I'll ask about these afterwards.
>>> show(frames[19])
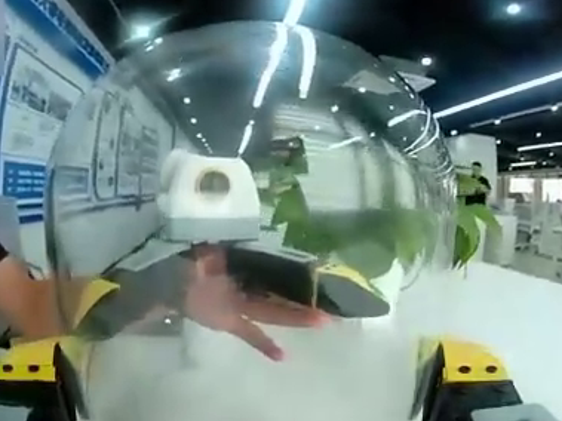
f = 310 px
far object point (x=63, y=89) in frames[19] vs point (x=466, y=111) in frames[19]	point (x=466, y=111) in frames[19]
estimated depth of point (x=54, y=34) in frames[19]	1.7 m
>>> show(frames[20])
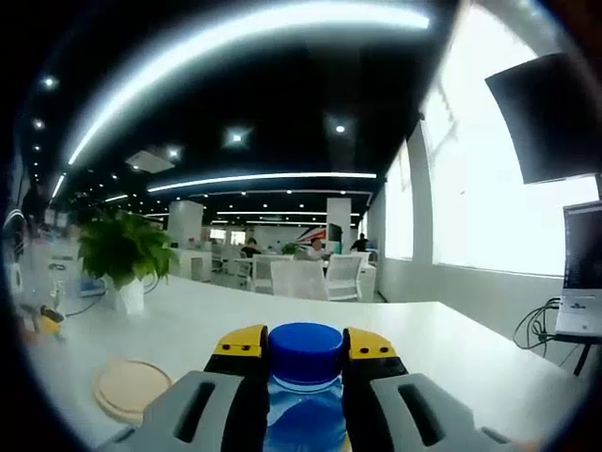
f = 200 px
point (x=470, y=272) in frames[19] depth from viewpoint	0.9 m
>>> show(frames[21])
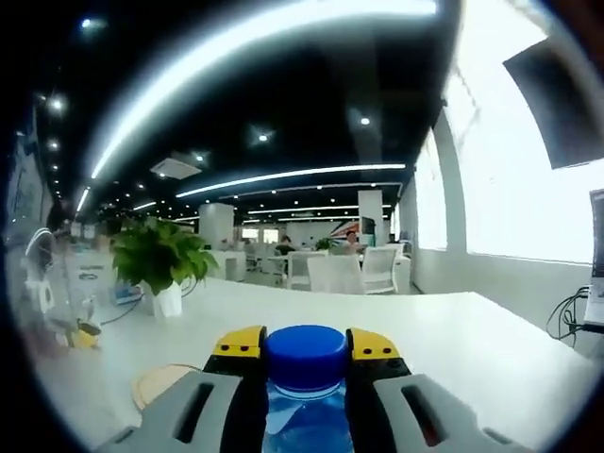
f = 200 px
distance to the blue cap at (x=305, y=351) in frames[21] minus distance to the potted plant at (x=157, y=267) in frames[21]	-0.4 m
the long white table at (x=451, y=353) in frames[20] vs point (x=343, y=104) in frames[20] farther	point (x=343, y=104) in frames[20]
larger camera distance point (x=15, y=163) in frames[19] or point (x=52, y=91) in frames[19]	point (x=52, y=91) in frames[19]
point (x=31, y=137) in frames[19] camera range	1.7 m
